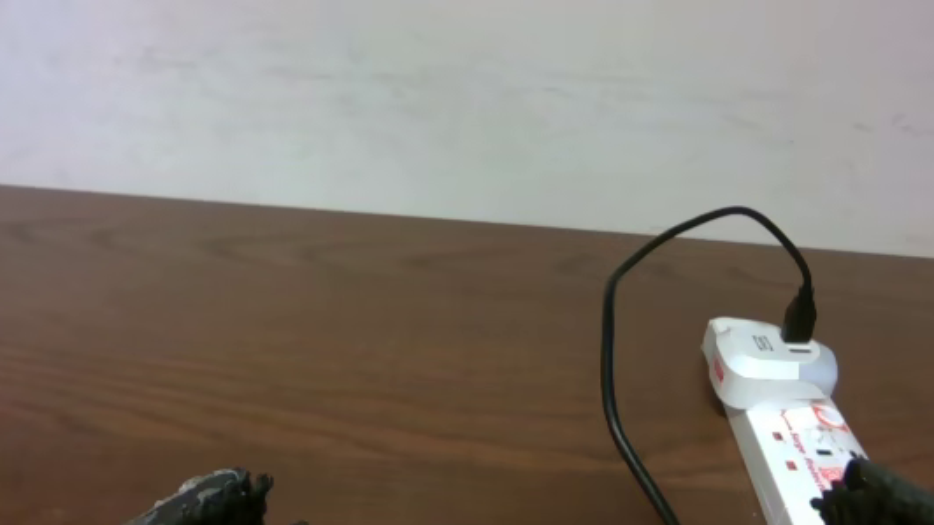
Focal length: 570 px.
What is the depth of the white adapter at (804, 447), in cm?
34.6
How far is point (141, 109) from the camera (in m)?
0.577
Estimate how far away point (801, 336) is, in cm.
34.3
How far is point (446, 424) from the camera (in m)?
0.352
